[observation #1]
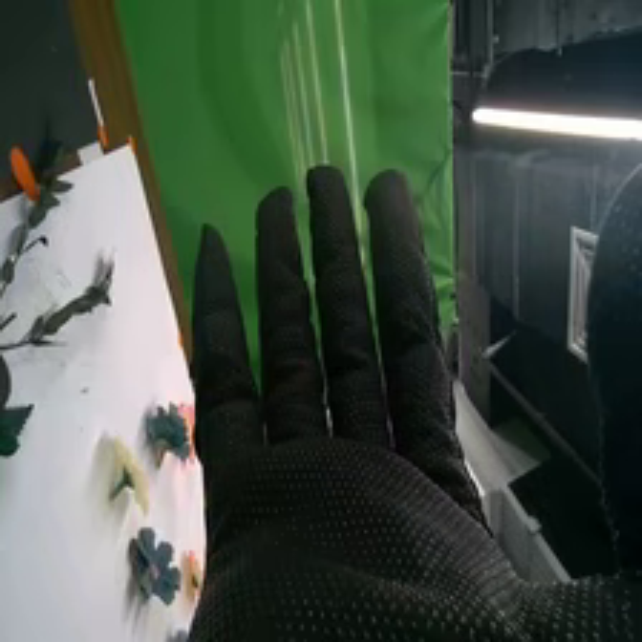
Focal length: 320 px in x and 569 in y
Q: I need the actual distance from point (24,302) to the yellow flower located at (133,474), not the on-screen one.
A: 4.8 inches
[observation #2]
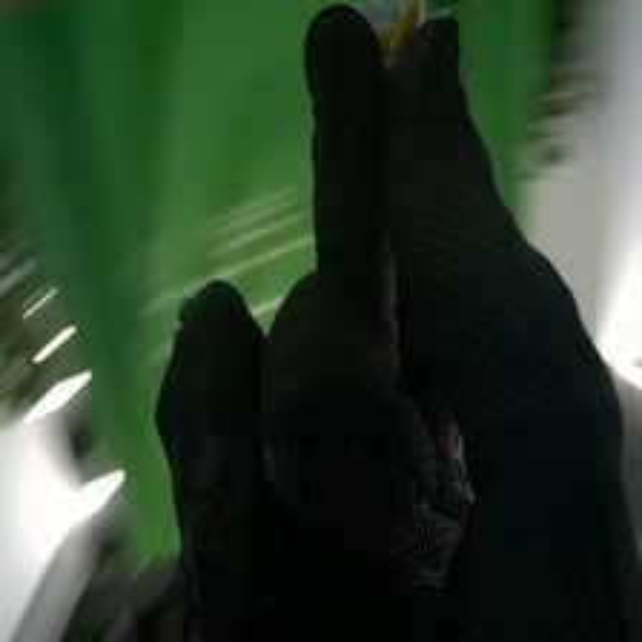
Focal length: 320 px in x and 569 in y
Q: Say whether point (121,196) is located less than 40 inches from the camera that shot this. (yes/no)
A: no
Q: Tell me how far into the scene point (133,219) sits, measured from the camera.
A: 48.8 inches
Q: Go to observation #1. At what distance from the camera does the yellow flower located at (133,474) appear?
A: 11.3 inches
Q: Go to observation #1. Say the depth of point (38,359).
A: 8.1 inches
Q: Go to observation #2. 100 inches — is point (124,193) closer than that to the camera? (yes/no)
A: yes
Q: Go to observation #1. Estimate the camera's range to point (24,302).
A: 8.0 inches
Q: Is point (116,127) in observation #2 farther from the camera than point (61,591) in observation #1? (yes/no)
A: yes
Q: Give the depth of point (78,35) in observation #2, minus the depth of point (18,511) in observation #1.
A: 35.5 inches
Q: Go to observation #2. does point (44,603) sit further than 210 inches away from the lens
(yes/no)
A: no
